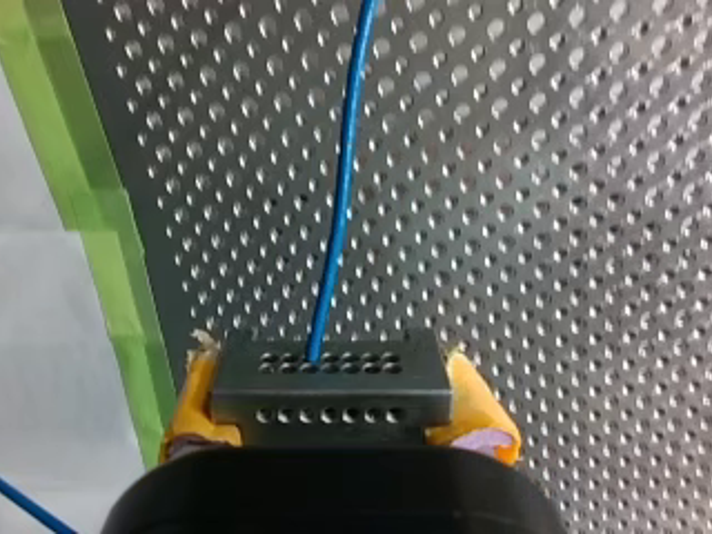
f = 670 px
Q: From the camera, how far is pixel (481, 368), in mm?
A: The camera is 453 mm from pixel (481, 368).
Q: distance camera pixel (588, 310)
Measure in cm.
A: Somewhere near 42.6 cm.
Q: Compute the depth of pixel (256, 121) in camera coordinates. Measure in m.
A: Approximately 0.393 m.
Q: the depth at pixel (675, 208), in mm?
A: I'd say 397 mm.
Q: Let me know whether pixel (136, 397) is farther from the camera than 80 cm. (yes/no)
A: No.
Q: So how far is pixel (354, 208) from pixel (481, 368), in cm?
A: roughly 14.1 cm
